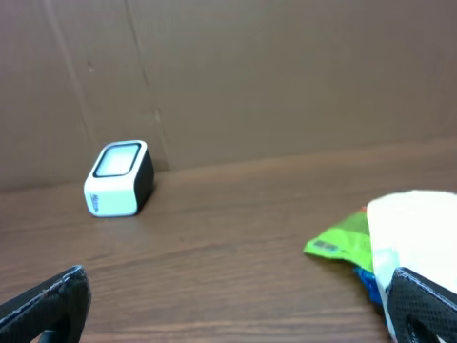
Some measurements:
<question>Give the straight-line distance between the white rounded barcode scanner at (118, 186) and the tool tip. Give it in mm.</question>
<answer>440</answer>
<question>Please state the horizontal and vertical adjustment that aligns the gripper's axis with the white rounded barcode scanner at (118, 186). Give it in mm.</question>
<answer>left 192, down 156</answer>
